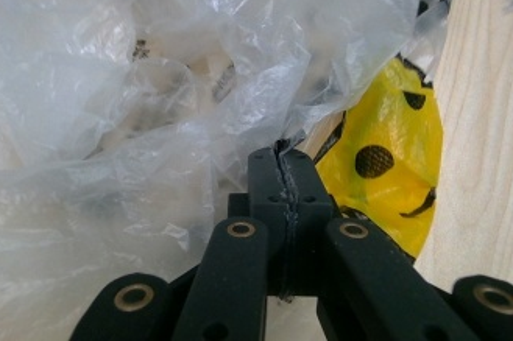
The yellow packet is how far from the camera?
1) 6.9 inches
2) 3.7 inches
2) 3.7 inches
how wide is the yellow packet, more than 2 inches?
1) Yes
2) No
2) No
